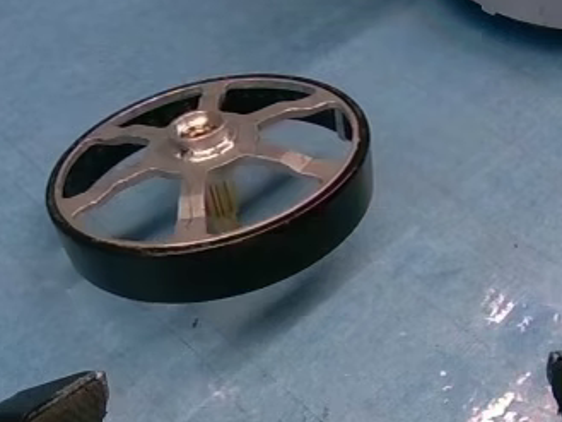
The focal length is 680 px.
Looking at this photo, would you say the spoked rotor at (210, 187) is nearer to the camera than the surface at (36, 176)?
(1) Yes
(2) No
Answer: 1
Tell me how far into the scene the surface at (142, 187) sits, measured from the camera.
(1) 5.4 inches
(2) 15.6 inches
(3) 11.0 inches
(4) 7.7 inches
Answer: 4
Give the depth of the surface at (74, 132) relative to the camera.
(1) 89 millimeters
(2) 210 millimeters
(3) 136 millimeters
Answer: 2
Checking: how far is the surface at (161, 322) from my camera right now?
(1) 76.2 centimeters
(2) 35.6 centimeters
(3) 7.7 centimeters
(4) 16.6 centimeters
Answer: 4
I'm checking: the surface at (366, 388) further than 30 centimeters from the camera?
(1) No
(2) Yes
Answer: 1
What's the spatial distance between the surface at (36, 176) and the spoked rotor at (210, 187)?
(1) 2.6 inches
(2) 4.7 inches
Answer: 1
